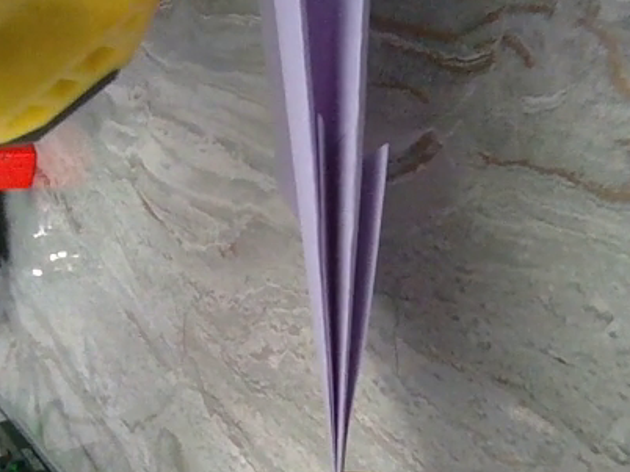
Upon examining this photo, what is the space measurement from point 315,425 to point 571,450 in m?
0.08

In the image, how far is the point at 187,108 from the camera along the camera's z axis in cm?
21.2

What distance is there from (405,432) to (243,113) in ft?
0.34

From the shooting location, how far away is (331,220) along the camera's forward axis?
0.09 metres

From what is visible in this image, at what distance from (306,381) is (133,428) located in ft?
0.49

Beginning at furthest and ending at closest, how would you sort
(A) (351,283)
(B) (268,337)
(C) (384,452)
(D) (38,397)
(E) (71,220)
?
1. (D) (38,397)
2. (E) (71,220)
3. (B) (268,337)
4. (C) (384,452)
5. (A) (351,283)

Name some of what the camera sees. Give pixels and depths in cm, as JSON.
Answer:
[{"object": "paper plane", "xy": [329, 135], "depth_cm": 9.1}]

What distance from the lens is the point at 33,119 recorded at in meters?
0.15

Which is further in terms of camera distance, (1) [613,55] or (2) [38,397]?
(2) [38,397]

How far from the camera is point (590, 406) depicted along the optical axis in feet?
0.35

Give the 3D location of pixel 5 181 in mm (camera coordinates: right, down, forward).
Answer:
(-180, -32, 362)

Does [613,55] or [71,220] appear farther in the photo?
[71,220]

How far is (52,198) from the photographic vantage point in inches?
13.69

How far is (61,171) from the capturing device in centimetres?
32.9

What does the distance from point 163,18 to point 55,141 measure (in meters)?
0.14

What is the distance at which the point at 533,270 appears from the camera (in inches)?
4.44

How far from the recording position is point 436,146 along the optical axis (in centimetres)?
12.9

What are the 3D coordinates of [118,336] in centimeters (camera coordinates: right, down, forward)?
(-9.3, 4.8, 28.9)
